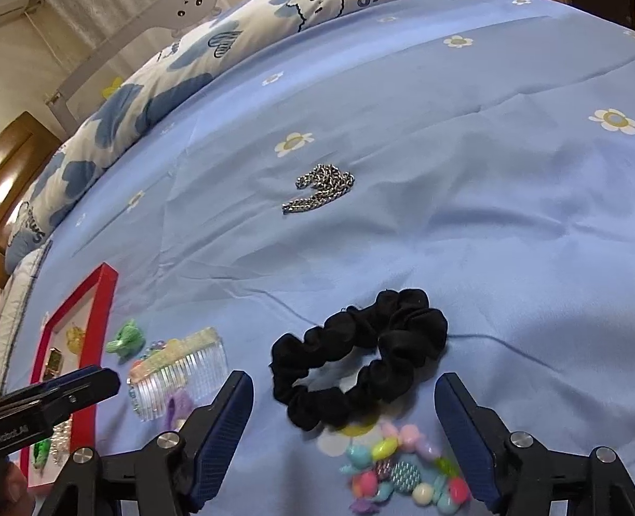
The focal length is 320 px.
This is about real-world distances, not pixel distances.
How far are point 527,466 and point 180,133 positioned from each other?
0.723m

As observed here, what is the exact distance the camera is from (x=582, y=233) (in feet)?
0.464

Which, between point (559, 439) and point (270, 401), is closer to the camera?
point (559, 439)

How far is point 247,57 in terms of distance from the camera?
0.708 m

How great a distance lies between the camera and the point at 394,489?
10.8 centimetres

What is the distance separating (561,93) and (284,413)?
14.49 inches

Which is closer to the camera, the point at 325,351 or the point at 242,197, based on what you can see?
the point at 325,351

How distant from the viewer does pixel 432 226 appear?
0.630ft

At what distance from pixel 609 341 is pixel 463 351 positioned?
0.072 metres

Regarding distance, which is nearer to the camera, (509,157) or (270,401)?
(270,401)

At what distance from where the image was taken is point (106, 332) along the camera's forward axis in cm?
30.7

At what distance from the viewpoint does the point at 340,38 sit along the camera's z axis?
1.899ft

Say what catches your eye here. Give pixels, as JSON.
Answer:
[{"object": "black scrunchie", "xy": [361, 357]}, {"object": "multicoloured bead bracelet", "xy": [402, 474]}]

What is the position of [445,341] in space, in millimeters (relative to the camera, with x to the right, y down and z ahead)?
(55, 35, 127)

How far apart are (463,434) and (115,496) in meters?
0.104

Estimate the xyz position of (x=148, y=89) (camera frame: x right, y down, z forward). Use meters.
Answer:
(-0.490, -0.497, 0.737)

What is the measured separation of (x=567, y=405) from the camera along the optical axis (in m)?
0.094

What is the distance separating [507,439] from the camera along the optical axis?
0.211 feet
